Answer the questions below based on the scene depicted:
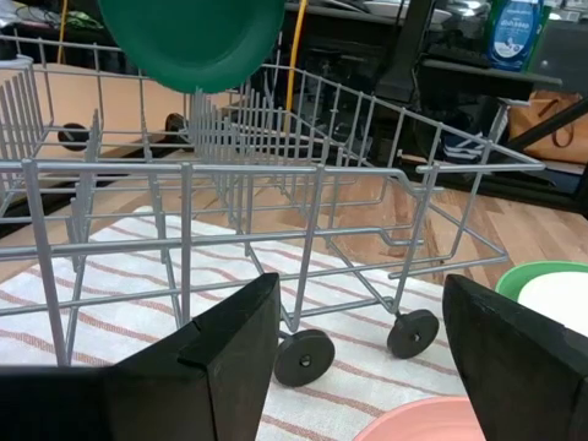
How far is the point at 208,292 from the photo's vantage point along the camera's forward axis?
347 mm

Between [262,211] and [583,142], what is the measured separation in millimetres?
1581

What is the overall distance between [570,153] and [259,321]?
1.85 m

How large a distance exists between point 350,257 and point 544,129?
1.734 ft

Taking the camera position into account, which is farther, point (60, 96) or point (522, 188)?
point (60, 96)

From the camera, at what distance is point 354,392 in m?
0.27

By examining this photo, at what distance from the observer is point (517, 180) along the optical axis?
28.61 inches

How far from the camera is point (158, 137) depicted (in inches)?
26.63

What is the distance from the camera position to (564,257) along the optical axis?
49.8 centimetres

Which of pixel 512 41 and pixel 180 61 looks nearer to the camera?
pixel 180 61

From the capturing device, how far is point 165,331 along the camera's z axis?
30.0 cm

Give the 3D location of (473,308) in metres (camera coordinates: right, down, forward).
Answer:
(0.039, 0.019, 0.083)

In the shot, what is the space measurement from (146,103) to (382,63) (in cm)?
55.6

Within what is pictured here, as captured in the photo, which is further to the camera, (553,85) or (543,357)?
(553,85)

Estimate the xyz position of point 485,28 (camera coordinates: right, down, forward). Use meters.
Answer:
(0.492, -0.492, 0.985)

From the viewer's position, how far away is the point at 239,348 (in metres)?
0.07

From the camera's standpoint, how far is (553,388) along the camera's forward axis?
5.9cm
